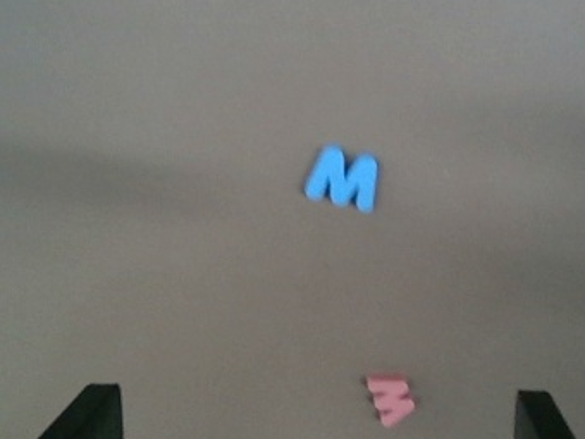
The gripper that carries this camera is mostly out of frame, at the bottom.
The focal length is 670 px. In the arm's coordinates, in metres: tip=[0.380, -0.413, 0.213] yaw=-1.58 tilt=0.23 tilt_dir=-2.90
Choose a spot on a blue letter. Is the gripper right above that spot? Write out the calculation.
Blue letter: pixel (353, 179)
Spot straight below the gripper: (319, 164)
Error right in the image ≈ 0.019 m
Error up in the image ≈ -0.010 m
Image right, in the arm's axes = (cos(yaw), sin(yaw)) = (cos(-1.58), sin(-1.58)) = (-0.009, -1.000)
Image up, in the arm's axes = (-sin(yaw), cos(yaw)) = (1.000, -0.009)
Move = error right * image right + error up * image up = 0.019 * (-0.009, -1.000) + (-0.010) * (1.000, -0.009) = (-0.010, -0.019) m
Goal = tip + move = (0.380, -0.413) + (-0.010, -0.019) = (0.370, -0.432) m
Length of the move = sqrt((-0.010)^2 + (-0.019)^2) = 0.021 m
Lined up (within 0.02 m)? 0.021 >= 0.02, so no
